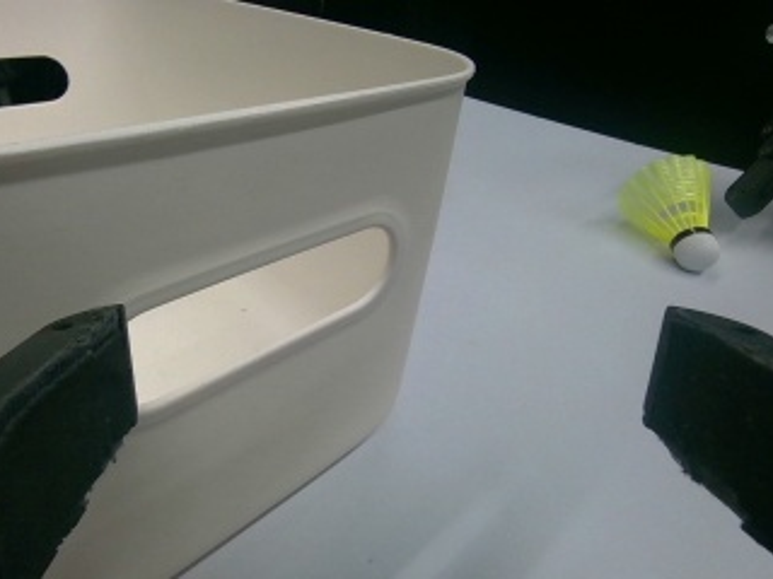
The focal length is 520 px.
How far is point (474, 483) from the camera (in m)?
0.205
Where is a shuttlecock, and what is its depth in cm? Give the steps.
Pixel: (665, 194)
Endpoints: (656, 238), (709, 175)
Apparent span = √((709 − 656)² + (238 − 175)²) = 82 px
Actual span ≈ 6.2 cm
Depth = focal length × actual span ÷ apparent span = 520 × 6.2 ÷ 82 = 39.3 cm
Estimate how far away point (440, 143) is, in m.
0.150
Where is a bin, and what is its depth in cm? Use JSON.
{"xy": [206, 191], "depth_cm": 10.3}
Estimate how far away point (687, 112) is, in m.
0.598
